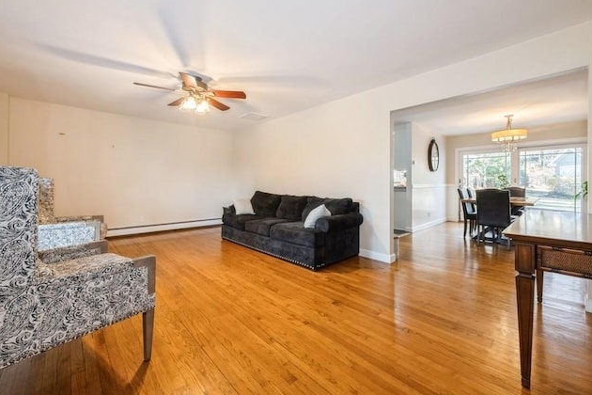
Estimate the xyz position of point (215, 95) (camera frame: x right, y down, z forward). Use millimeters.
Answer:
(-1027, -1304, 3278)

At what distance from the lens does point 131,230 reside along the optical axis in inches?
214

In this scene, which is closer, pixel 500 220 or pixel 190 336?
pixel 190 336

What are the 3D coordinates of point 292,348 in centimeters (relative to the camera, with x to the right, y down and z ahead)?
(-2, 105, 178)

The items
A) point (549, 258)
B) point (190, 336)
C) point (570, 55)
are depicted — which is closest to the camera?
point (549, 258)

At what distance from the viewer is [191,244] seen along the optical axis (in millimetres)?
4741

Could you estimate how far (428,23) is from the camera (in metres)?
2.21

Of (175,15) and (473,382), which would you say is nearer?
(473,382)

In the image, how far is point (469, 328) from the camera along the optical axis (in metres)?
2.01

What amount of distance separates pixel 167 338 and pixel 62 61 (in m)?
3.26

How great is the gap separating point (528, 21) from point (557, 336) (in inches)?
101

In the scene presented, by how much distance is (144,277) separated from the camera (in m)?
1.57

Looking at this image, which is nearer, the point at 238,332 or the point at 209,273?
the point at 238,332

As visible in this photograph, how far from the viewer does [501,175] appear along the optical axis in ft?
21.5

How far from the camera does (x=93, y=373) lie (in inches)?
60.7

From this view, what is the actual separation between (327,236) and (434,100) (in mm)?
2153

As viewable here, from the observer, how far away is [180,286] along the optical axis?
2838 mm

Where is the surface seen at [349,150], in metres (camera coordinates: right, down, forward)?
(0.85, -0.76, 4.11)

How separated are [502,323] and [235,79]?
12.5ft

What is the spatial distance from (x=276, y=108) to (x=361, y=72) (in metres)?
1.95

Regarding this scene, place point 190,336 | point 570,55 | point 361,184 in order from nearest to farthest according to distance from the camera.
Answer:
point 190,336 → point 570,55 → point 361,184

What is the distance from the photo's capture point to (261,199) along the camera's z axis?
17.1 feet

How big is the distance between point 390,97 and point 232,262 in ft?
10.5
